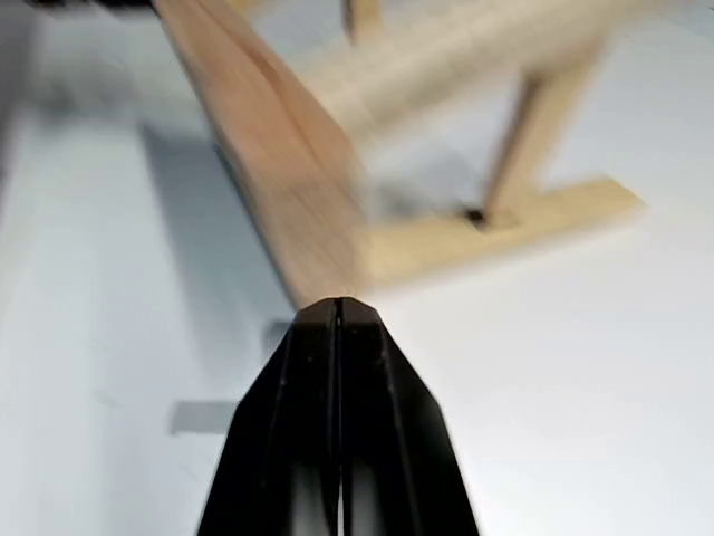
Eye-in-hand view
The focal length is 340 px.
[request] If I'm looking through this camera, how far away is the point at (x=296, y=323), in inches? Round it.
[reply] Somewhere near 3 inches.
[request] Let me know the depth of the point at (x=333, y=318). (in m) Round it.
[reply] I'd say 0.08 meters.
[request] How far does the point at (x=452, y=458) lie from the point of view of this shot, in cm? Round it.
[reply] The depth is 6 centimeters.
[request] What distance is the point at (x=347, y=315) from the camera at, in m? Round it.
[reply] Depth: 0.08 meters.
